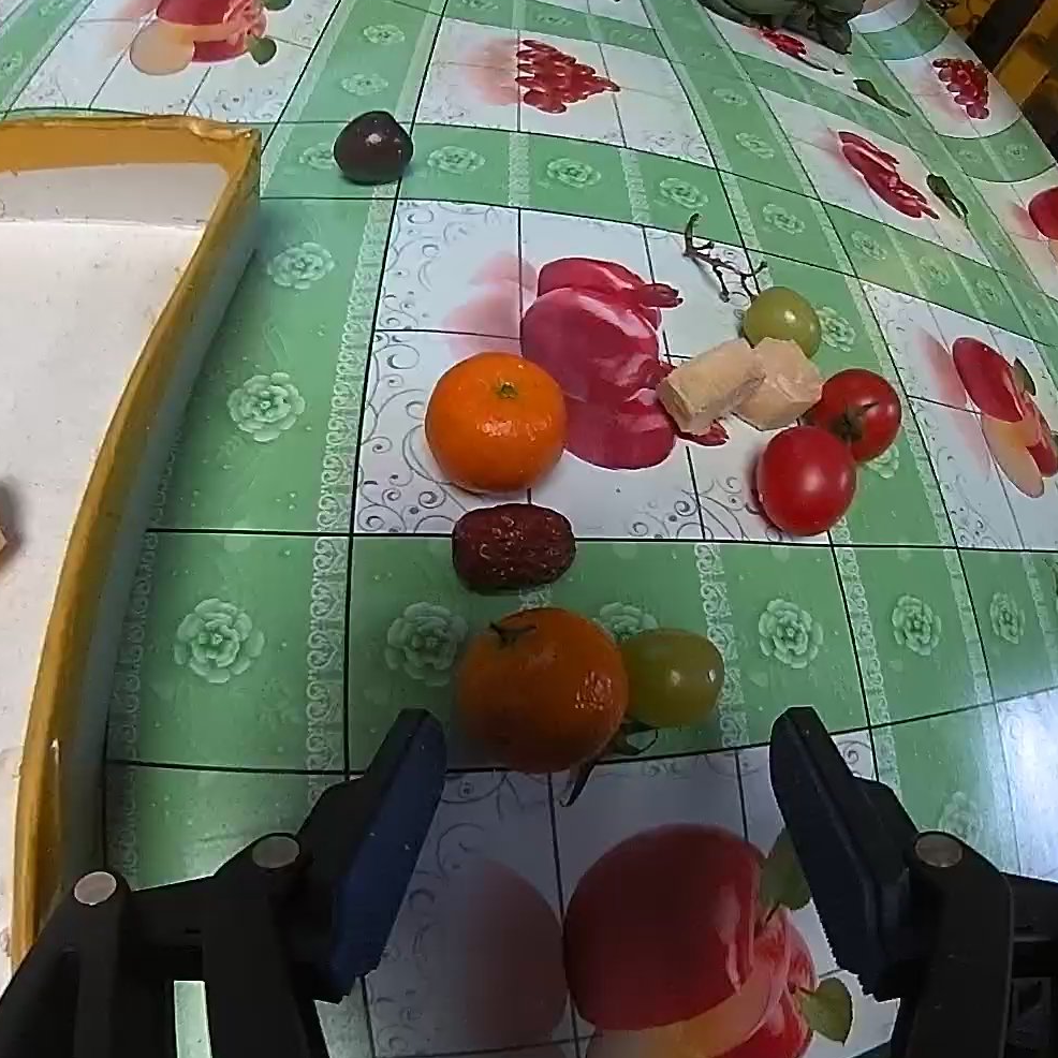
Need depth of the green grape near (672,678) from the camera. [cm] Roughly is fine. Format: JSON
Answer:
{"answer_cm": 15}
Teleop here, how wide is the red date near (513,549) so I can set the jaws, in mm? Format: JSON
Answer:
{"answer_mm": 21}
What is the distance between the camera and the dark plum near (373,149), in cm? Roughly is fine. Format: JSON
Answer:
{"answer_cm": 20}
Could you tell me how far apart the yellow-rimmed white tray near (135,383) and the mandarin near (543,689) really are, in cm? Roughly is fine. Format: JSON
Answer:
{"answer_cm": 10}
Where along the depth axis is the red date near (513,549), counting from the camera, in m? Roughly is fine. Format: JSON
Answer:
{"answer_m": 0.15}
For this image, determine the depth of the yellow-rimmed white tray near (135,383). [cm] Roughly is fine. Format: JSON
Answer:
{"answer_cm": 11}
